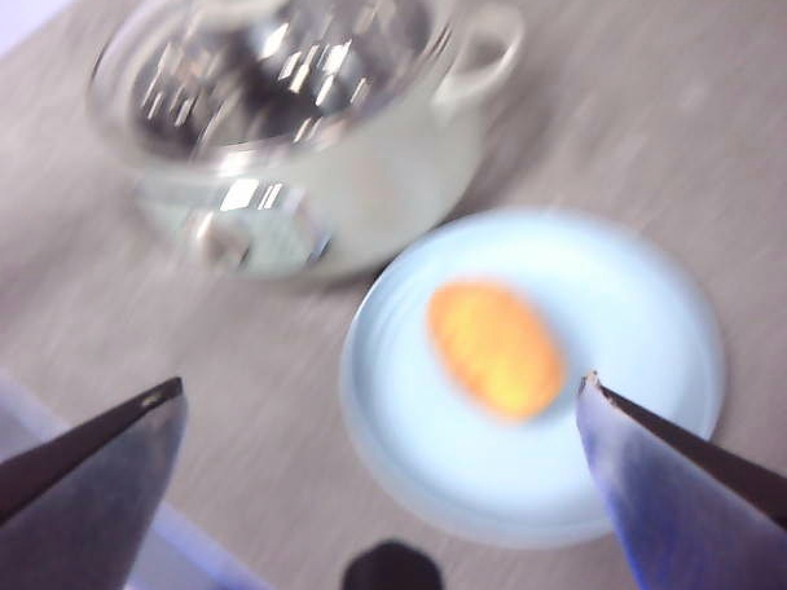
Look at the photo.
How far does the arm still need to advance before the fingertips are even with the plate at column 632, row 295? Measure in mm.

I'd say 207 mm.

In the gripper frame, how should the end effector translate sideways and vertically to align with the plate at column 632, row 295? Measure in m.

Go 0.149 m right and 0.063 m down.

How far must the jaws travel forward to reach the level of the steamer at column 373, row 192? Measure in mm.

218 mm forward.

